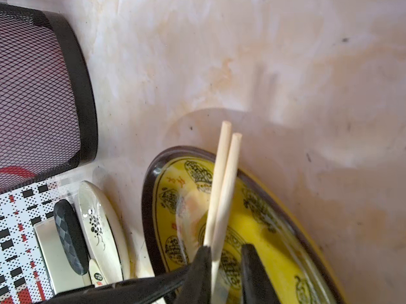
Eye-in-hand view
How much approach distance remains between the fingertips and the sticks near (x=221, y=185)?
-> 17 mm.
